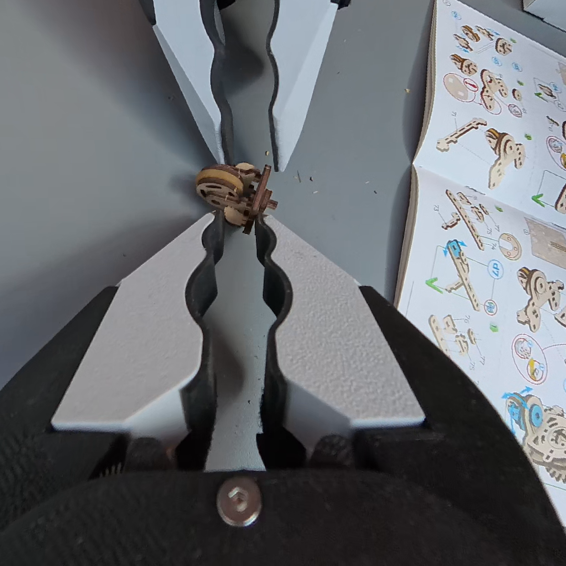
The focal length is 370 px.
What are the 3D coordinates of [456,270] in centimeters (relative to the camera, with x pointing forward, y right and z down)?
(19.6, 8.5, -0.8)

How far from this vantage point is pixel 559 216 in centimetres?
23.6

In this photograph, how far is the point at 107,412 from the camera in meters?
0.065

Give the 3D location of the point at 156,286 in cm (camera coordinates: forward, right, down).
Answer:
(9.2, -3.3, 0.0)

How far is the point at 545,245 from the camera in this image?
221 mm

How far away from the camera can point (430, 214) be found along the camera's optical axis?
0.196 m

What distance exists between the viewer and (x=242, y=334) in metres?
0.156

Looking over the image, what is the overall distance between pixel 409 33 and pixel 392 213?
0.441 ft

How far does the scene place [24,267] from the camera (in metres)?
0.131

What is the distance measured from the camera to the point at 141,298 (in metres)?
0.088

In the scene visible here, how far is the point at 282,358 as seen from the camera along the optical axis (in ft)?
0.255

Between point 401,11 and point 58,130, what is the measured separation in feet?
0.756

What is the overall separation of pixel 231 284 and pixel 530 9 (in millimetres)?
322

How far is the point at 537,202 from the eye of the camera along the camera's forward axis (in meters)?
0.231

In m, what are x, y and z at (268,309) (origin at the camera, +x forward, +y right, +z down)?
(0.163, -0.008, 0.011)

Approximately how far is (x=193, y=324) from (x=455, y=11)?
0.296 m
